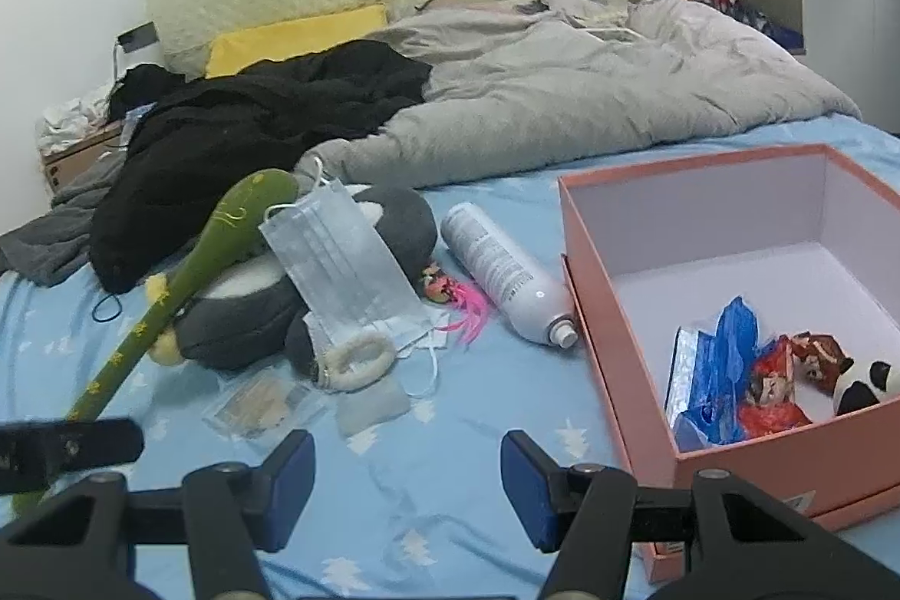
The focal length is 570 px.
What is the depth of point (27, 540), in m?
0.07
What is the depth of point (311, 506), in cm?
40.4
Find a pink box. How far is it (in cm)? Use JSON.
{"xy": [796, 232], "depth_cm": 50.9}
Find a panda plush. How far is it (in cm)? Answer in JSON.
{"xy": [865, 384], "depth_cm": 29.1}
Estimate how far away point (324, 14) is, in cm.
180.5
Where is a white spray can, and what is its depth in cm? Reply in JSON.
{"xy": [536, 304], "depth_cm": 48.2}
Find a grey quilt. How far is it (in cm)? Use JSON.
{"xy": [566, 83], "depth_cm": 76.3}
